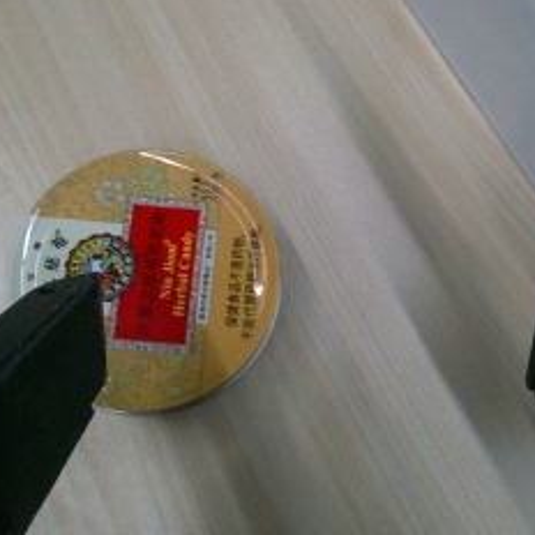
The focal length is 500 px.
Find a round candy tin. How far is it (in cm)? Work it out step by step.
Pixel: (151, 220)
Edge pixels: (81, 168), (231, 379)
Apparent span = √((231 − 81)² + (379 − 168)²) = 259 px
Real span ≈ 6.9 cm
Distance from the camera = focal length × real span / apparent span = 500 × 6.9 / 259 = 13.3 cm
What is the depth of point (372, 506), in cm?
13.9
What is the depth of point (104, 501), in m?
0.14
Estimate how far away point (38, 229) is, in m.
0.13
